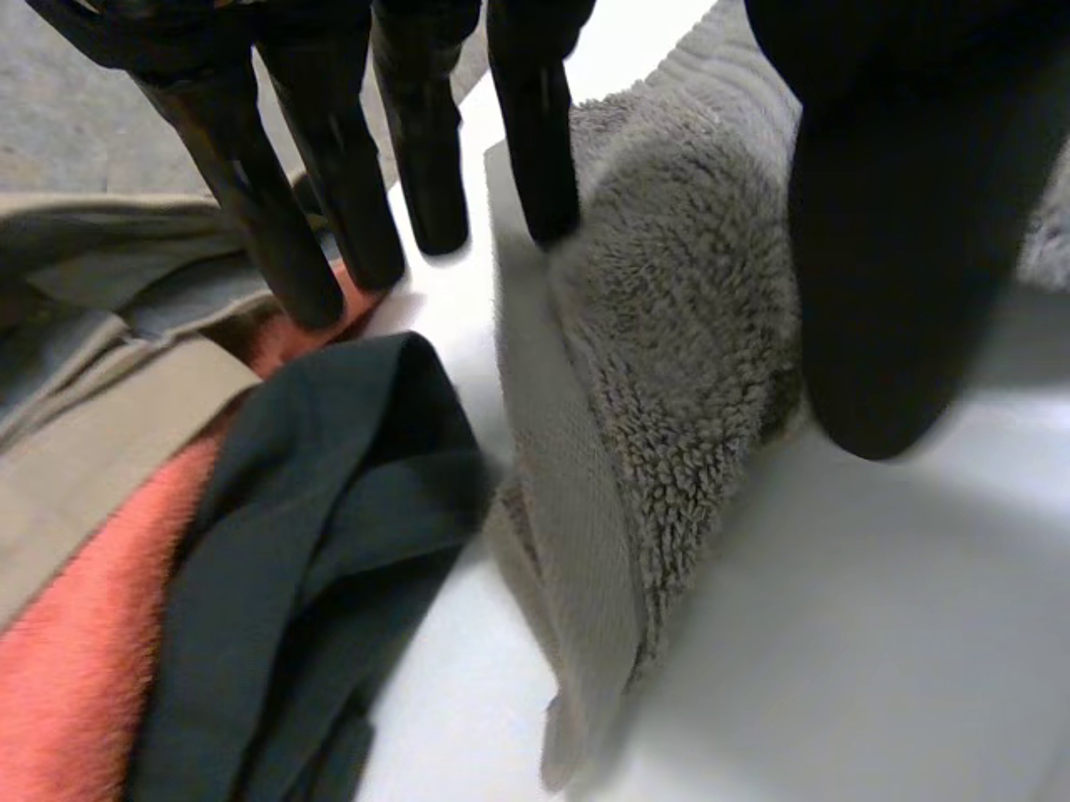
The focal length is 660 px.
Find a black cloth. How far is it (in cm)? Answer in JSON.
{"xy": [340, 508], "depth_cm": 16.7}
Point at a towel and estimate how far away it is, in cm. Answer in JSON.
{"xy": [79, 650], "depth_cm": 16.0}
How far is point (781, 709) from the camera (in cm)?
10.5
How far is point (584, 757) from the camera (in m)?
0.118
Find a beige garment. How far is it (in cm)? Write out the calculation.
Location: (76, 468)
Opposite edges: (51, 421), (124, 497)
Span in pixels = sqrt((124 - 51)^2 + (497 - 421)^2) = 105 px
Real span: about 3.3 cm
Depth = focal length * real span / span in pixels = 660 * 3.3 / 105 = 20.7 cm
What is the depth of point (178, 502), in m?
0.193
